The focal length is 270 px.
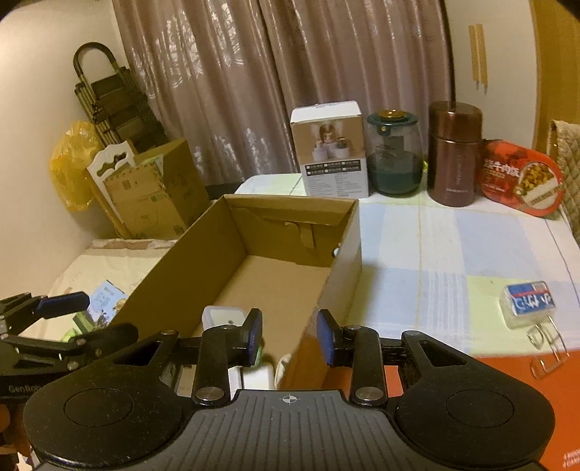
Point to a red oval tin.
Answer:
(522, 179)

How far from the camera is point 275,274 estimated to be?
1.451 ft

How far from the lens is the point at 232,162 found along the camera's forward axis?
5.652 ft

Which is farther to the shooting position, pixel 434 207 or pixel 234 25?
pixel 234 25

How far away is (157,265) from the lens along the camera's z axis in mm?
316

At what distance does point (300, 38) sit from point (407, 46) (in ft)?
1.715

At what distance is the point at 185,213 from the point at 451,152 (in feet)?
3.507

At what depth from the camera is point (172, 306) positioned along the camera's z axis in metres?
0.341

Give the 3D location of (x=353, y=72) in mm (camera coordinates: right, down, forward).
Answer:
(320, -889, 1114)

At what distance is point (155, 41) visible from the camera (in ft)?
3.832

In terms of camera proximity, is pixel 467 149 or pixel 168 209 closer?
pixel 467 149

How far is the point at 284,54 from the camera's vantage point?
1.063m

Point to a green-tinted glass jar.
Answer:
[395,156]

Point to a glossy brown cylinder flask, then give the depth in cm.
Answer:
[455,154], 40.7 cm

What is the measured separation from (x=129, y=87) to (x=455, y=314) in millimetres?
2099

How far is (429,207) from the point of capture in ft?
1.585

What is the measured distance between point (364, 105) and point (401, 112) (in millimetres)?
901

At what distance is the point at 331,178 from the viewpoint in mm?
528

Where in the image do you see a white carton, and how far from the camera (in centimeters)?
[332, 149], 48.5 centimeters

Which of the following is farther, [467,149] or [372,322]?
[467,149]

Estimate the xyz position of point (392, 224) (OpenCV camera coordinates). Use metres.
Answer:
(0.187, -0.047, 0.472)
